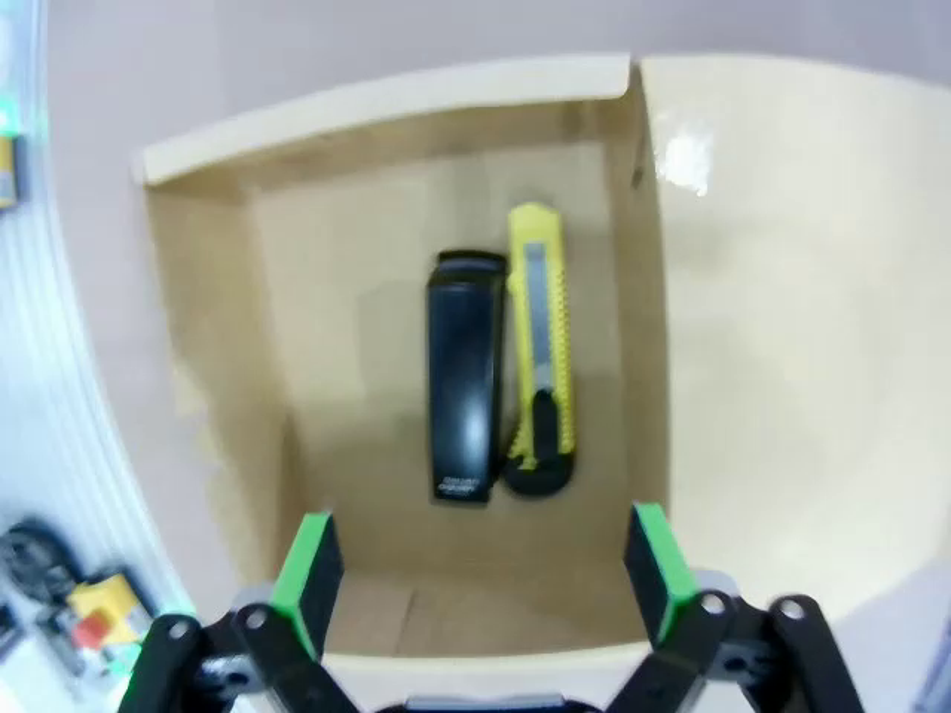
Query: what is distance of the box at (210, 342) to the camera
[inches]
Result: 8.7in.
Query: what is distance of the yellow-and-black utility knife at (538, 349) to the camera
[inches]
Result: 10.0in.
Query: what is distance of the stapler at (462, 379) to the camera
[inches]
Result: 9.2in.
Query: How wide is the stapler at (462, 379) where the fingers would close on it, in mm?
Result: 32mm.
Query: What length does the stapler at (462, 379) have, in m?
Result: 0.118m.
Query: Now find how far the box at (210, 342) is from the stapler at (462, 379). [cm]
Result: 11.5cm.
